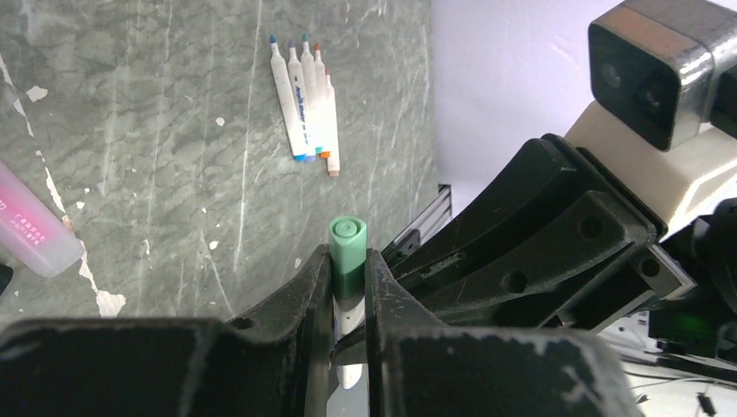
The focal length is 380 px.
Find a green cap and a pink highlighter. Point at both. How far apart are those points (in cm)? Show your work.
Green cap: pixel (348, 241), depth ≈ 11.6 cm
Pink highlighter: pixel (36, 238), depth ≈ 18.1 cm
Offset across the image ≈ 15.6 cm
Depth offset = 18.1 − 11.6 = 6.5 cm
Straight-line distance = √(offset across the image² + depth offset²) = √(15.6² + 6.5²) = 16.9 cm
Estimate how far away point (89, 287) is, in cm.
21.7
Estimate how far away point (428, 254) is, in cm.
16.1
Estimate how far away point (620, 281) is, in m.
0.14
